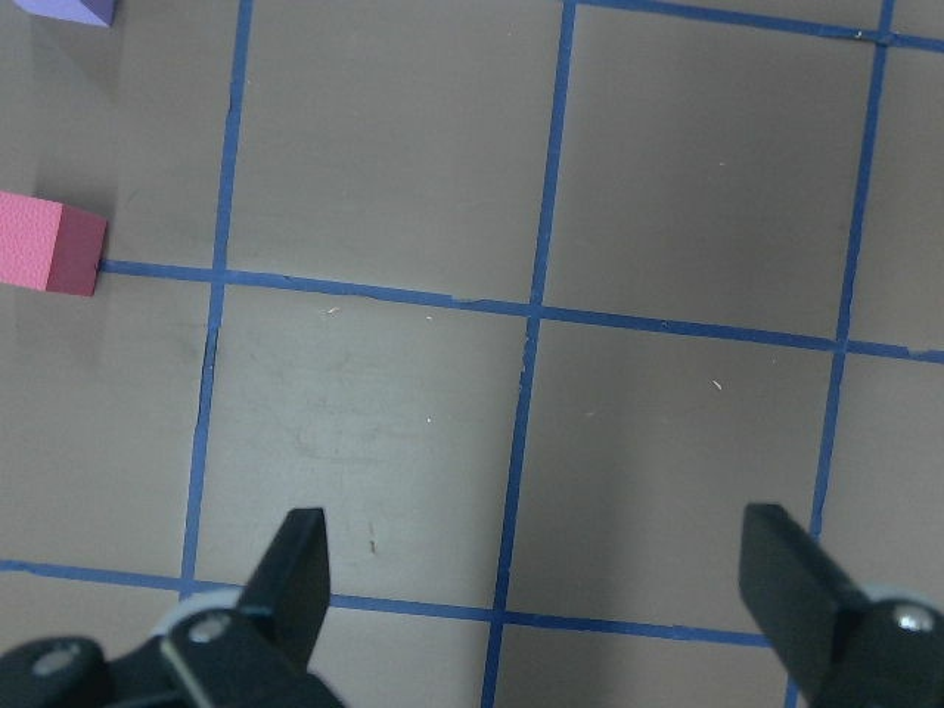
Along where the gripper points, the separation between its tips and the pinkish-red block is 30.5 cm.
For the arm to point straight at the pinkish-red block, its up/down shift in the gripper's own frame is 4.8 cm up.
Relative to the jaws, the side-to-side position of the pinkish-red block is 30.4 cm to the left.
